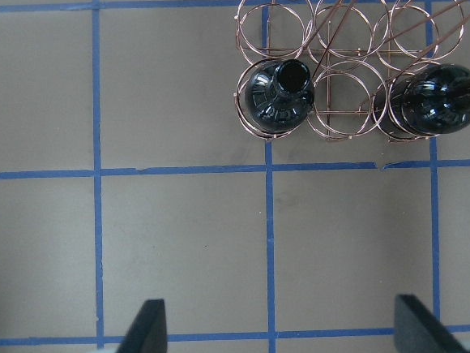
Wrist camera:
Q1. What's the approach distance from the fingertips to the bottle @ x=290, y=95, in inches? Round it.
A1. 6 in

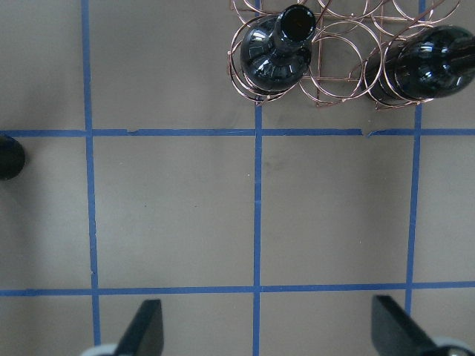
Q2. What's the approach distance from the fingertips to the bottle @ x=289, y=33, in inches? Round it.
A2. 4 in

